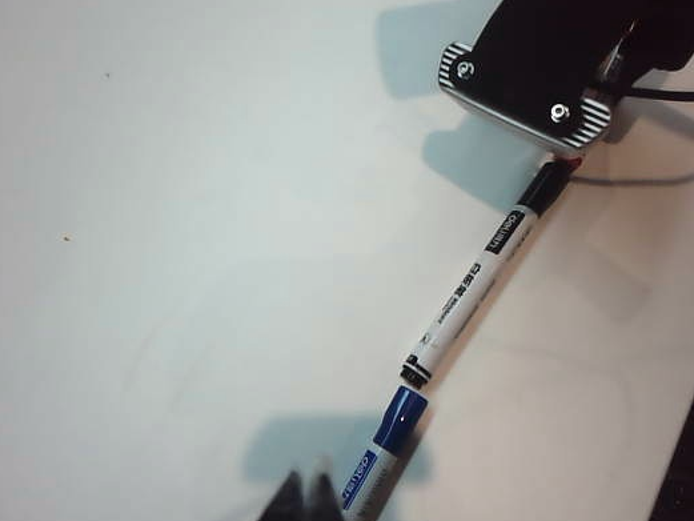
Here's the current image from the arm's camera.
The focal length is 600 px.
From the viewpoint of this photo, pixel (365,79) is 385 mm away.
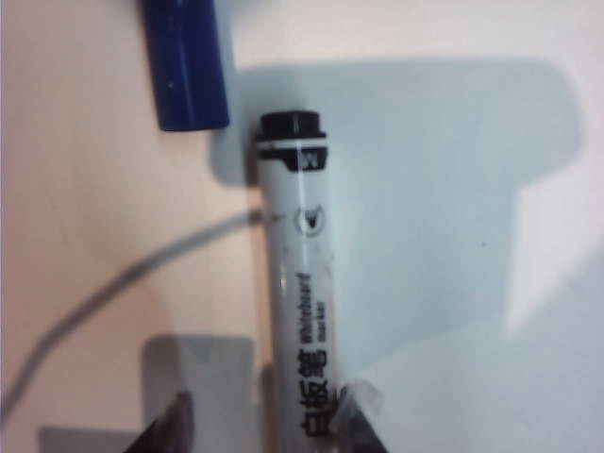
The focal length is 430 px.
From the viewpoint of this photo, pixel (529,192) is 100 mm away.
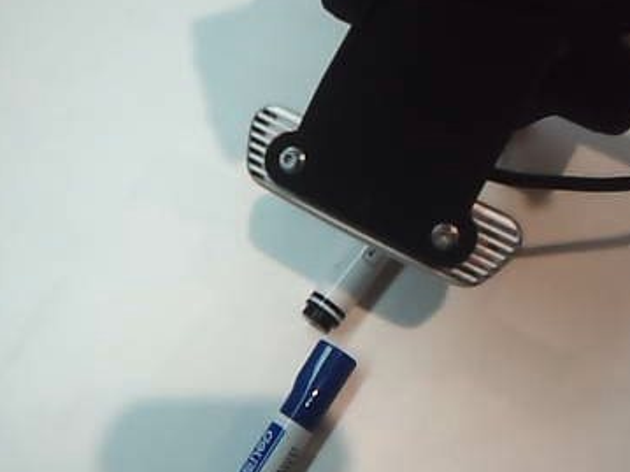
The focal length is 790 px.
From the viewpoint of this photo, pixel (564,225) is 315 mm away.
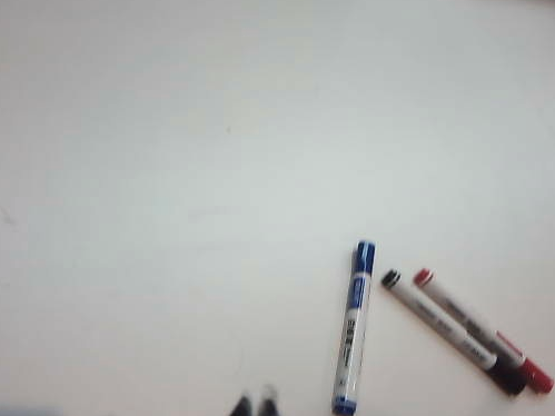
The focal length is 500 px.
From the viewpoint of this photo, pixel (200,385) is 346 mm away.
